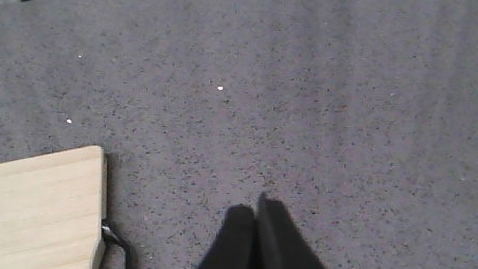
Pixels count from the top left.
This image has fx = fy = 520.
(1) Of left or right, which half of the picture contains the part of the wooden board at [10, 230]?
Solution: Left.
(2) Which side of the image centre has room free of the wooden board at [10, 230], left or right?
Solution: Right.
